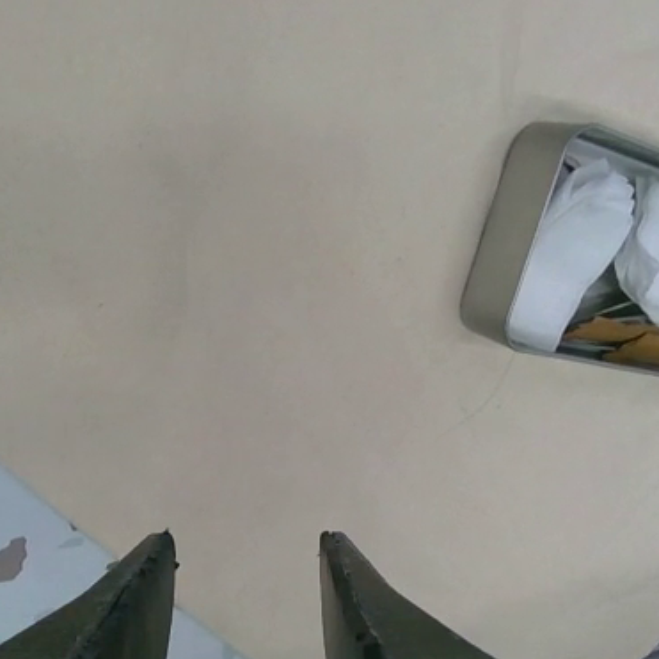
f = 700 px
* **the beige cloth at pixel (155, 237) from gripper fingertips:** 12.8 centimetres
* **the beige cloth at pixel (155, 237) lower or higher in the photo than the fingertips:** higher
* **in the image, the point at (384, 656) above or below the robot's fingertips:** below
